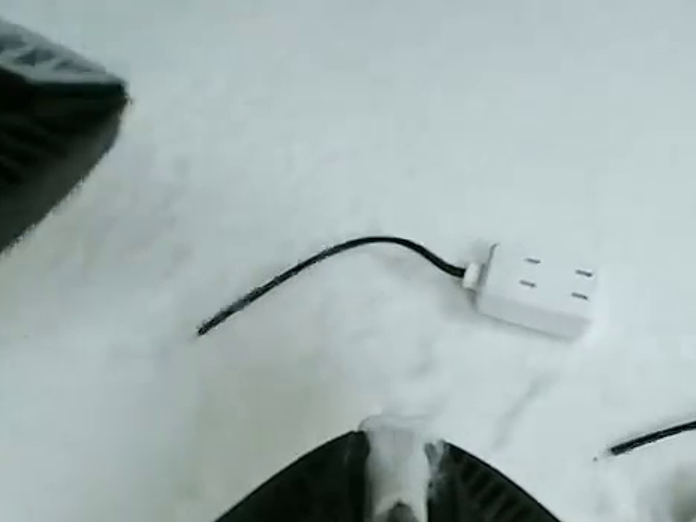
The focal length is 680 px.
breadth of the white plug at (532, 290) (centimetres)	3.0
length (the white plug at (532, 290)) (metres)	0.053
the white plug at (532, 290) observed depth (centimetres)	27.4
